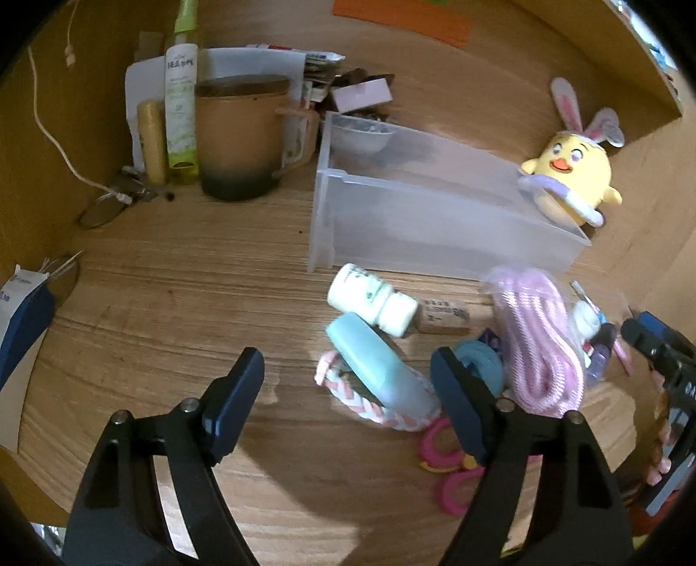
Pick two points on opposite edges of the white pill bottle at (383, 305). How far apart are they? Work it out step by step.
Actual size: about 5.1 cm
Opposite edges: (333, 280), (411, 320)
Size in pixels = sqrt((411 - 333)^2 + (320 - 280)^2) = 88 px
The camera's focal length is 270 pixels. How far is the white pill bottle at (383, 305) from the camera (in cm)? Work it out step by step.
Distance from the camera = focal length * actual size / size in pixels = 270 * 5.1 / 88 = 15.6 cm
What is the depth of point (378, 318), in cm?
15.2
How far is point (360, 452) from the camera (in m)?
0.115
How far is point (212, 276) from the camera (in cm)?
17.4
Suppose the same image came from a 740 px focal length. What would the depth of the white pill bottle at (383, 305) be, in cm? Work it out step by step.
Distance from the camera = focal length * actual size / size in pixels = 740 * 5.1 / 88 = 42.9 cm
